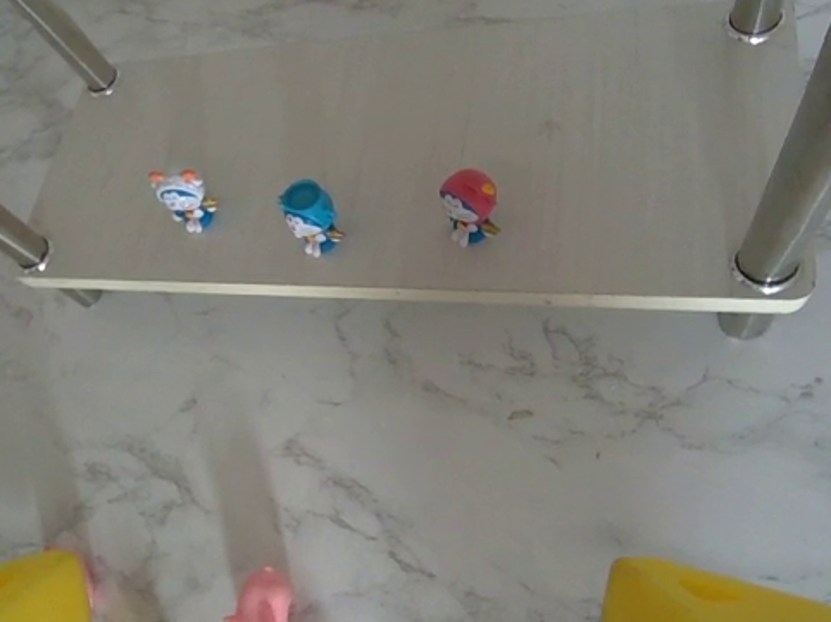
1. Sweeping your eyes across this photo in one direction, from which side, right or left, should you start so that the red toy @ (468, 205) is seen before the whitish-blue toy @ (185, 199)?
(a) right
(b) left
a
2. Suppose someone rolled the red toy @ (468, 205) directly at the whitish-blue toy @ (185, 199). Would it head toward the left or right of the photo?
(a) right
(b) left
b
